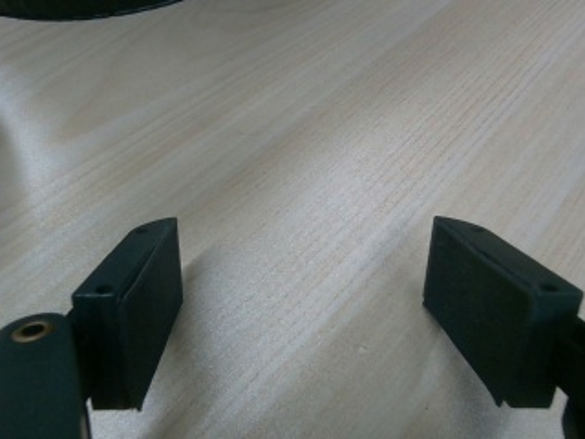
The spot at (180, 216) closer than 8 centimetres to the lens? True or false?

False

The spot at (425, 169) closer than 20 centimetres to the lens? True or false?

True

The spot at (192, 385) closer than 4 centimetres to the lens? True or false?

False

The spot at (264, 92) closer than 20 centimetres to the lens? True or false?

True

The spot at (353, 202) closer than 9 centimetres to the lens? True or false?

False

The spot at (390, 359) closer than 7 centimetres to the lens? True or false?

False

